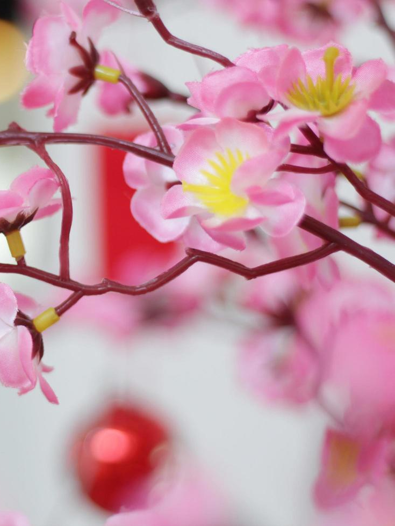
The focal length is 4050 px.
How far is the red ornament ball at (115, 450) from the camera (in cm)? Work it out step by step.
Edges: (147, 411), (87, 499)
True span ≈ 4.6 cm
Apparent span = √((147 − 87)² + (499 − 411)²) = 107 px
Distance from the camera = focal length × true span / apparent span = 4050 × 4.6 / 107 = 174.1 cm
